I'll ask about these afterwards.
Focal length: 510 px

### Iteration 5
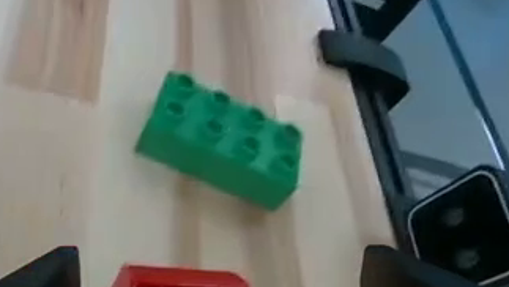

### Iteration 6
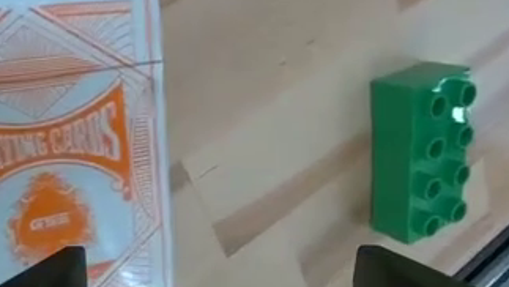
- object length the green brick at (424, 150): 0.07 meters
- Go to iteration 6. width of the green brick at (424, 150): 0.04 meters
